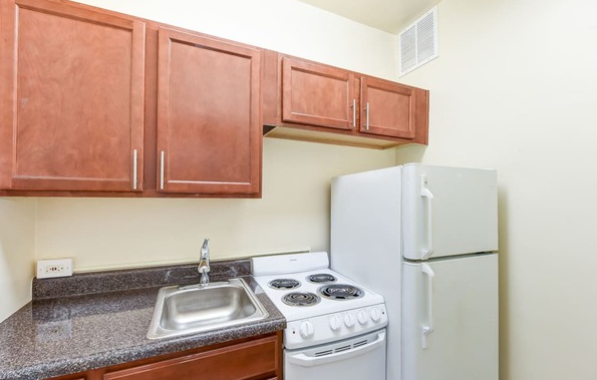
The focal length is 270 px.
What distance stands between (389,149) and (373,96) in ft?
2.16

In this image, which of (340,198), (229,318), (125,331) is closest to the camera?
(125,331)

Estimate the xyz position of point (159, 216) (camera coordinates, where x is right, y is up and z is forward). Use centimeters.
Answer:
(-84, -16, 161)

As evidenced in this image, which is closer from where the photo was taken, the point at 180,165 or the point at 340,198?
the point at 180,165

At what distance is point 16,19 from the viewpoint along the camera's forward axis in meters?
1.06

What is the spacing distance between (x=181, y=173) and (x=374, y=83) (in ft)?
4.42

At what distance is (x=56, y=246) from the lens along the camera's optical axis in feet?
4.59

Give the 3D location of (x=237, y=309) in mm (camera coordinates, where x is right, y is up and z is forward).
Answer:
(-357, -696, 1558)

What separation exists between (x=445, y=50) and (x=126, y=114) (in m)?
2.04

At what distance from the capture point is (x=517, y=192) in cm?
150

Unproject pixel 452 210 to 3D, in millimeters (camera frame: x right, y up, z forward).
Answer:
(781, -103, 1380)

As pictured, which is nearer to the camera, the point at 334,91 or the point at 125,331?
the point at 125,331

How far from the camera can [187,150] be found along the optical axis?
131 cm

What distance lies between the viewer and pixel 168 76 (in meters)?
1.28

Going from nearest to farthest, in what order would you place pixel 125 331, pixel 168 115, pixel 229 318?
pixel 125 331 → pixel 168 115 → pixel 229 318

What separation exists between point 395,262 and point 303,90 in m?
1.08

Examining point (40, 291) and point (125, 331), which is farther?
point (40, 291)

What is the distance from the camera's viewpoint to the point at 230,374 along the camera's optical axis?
1092mm

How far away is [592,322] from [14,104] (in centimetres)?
259

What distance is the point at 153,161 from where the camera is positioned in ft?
4.15

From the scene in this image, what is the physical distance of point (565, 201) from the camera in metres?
1.31

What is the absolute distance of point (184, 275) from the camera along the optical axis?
1623 millimetres

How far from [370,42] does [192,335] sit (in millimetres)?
2369
